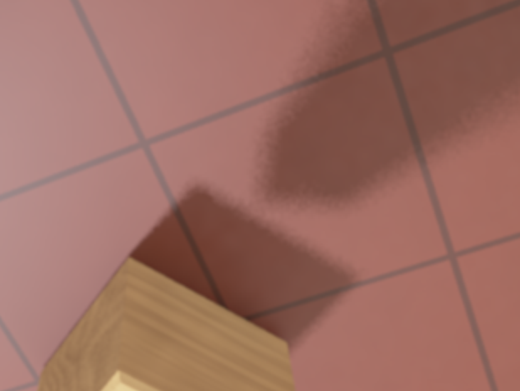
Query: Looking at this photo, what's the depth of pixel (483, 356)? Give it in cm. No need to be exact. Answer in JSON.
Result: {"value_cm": 20}
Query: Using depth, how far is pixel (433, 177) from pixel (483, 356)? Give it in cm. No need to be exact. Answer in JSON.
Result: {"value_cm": 5}
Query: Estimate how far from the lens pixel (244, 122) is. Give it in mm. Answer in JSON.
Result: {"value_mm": 161}
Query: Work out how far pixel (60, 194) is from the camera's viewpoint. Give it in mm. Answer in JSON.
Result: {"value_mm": 166}
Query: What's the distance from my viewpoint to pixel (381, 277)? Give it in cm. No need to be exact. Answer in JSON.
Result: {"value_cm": 18}
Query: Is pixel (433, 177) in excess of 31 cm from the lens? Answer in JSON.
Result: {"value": false}
